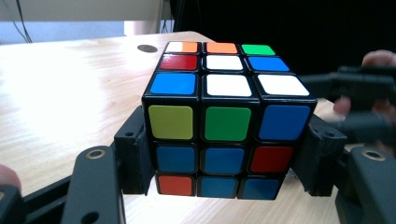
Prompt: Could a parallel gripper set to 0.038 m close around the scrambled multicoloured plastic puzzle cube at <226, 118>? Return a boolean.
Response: False

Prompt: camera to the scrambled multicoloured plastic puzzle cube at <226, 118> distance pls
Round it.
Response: The scrambled multicoloured plastic puzzle cube at <226, 118> lies at roughly 7 cm from the camera.

